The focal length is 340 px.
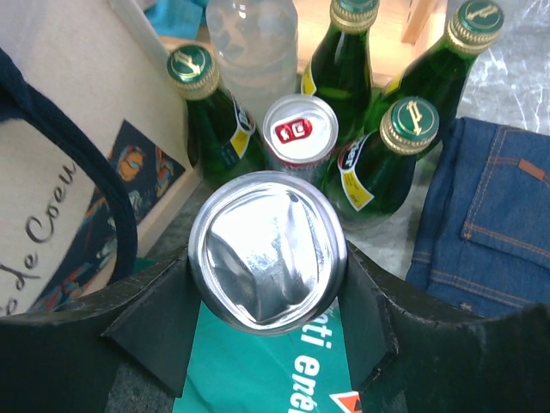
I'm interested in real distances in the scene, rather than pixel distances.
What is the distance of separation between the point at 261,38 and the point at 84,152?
0.433 feet

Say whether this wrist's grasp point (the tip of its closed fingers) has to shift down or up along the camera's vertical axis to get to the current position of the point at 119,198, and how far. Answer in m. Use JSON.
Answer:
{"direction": "up", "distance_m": 0.022}

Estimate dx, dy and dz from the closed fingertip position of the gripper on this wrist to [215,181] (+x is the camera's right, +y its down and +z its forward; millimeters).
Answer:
(-51, -37, 136)

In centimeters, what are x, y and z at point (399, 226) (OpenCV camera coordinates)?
(12.2, 2.3, 34.9)

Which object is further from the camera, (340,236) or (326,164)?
(326,164)

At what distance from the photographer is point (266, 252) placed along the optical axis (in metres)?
0.112

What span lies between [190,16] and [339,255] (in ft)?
1.199

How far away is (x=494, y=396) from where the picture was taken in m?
0.044

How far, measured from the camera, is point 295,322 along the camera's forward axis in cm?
11.3

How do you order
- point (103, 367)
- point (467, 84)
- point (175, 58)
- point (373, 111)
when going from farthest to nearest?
1. point (467, 84)
2. point (373, 111)
3. point (175, 58)
4. point (103, 367)

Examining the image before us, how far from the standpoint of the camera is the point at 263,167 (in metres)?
0.295

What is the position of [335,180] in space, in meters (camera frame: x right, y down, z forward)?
(0.042, -0.019, 0.263)

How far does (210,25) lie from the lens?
0.746 feet

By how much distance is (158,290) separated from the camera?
96 mm

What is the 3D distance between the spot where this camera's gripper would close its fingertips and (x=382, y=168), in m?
0.107

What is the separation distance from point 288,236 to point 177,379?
0.200 ft

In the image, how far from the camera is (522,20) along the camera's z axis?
1.326ft

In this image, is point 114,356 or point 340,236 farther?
point 340,236

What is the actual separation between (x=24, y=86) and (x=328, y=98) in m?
0.197

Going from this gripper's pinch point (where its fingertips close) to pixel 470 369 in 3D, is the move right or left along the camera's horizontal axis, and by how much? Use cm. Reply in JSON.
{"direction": "right", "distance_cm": 3.3}

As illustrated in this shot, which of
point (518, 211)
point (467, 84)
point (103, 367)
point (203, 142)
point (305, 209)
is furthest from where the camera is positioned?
point (467, 84)

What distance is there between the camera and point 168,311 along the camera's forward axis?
104mm

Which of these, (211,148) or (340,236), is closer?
(340,236)

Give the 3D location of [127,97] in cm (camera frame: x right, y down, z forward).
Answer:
(-9.5, -6.6, 20.6)

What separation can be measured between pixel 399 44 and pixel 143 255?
14.53 inches

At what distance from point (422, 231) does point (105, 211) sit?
0.909 ft

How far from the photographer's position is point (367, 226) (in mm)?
297
